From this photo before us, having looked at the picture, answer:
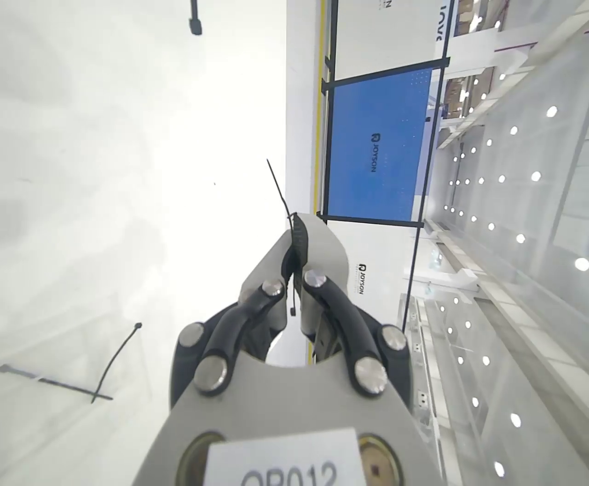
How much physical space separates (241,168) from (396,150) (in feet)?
7.184

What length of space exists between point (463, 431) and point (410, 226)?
5397mm

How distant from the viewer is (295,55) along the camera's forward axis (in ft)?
5.719

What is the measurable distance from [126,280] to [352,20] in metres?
3.020

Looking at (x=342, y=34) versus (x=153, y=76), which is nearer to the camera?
(x=153, y=76)

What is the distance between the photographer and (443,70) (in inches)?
74.14

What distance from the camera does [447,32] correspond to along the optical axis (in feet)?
5.971

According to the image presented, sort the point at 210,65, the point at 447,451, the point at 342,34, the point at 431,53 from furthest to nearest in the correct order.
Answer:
the point at 447,451, the point at 342,34, the point at 431,53, the point at 210,65

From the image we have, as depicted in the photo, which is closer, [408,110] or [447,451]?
[408,110]

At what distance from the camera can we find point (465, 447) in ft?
13.524

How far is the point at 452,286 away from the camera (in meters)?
5.323

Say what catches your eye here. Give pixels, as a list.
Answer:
- thin black zip tie (279, 190)

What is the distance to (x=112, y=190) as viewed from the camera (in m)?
0.200

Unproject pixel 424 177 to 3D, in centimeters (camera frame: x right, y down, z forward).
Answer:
(125.0, -53.9, 201.4)

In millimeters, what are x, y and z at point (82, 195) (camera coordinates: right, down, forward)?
(-190, -33, 180)

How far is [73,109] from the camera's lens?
0.170 m

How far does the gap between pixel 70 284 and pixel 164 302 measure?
3.79 inches

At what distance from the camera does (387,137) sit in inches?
83.90
